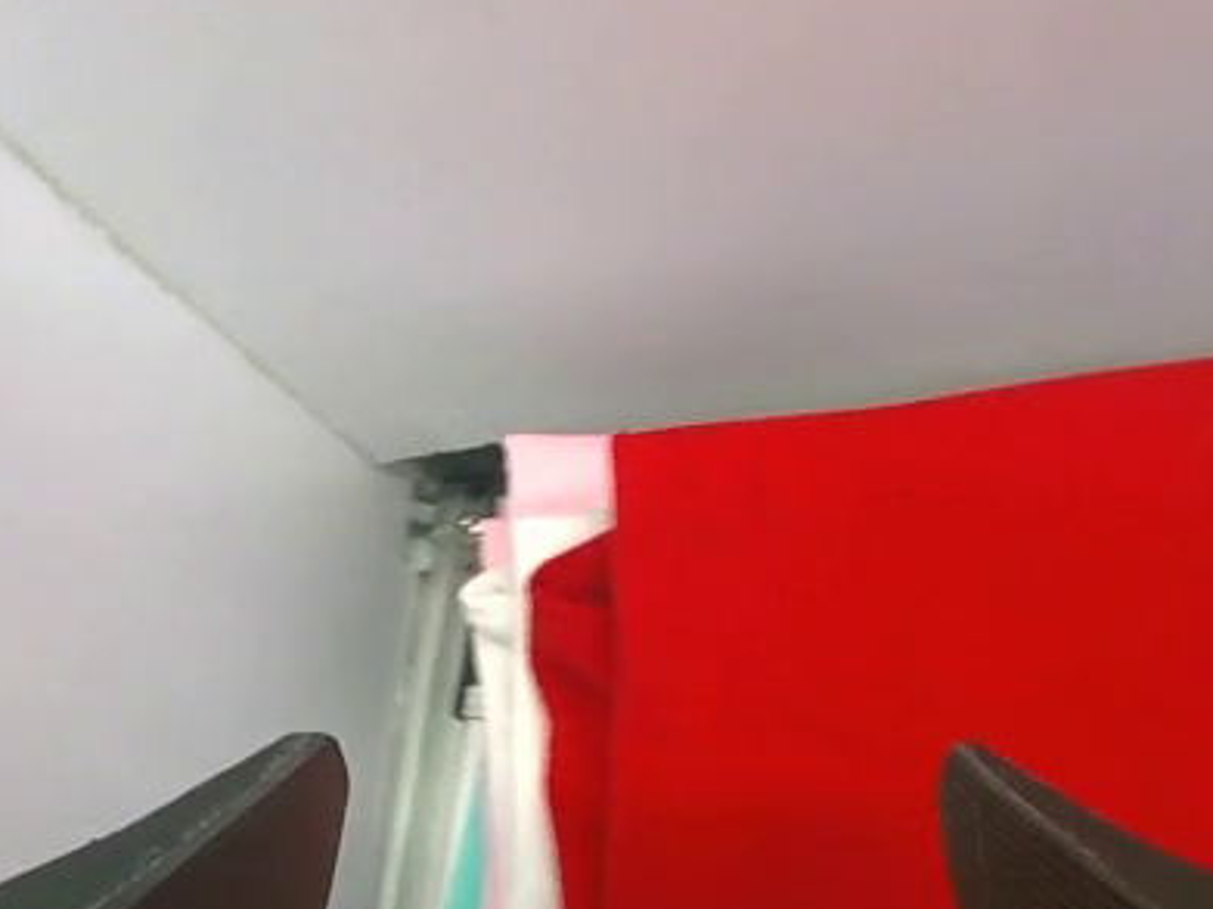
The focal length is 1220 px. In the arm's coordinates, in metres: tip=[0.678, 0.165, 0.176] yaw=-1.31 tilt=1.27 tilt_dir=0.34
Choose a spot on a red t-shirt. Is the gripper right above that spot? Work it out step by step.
Red t-shirt: pixel (1136, 795)
Spot straight below the gripper: (749, 871)
Offset right in the image ≈ 0.065 m
Offset up in the image ≈ 0.008 m
Image right, in the arm's axes = (cos(yaw), sin(yaw)) = (cos(-1.31), sin(-1.31)) = (0.258, -0.966)
Image up, in the arm's axes = (-sin(yaw), cos(yaw)) = (0.966, 0.258)
Move = offset right × image right + offset up × image up = 0.065 × (0.258, -0.966) + 0.008 × (0.966, 0.258) = (0.024, -0.061) m
Goal = tip + move = (0.678, 0.165) + (0.024, -0.061) = (0.702, 0.104) m
Distance to move = √(0.024² + (-0.061)²) = 0.066 m
Lined up (within 0.02 m)? 0.066 ≥ 0.02, so no
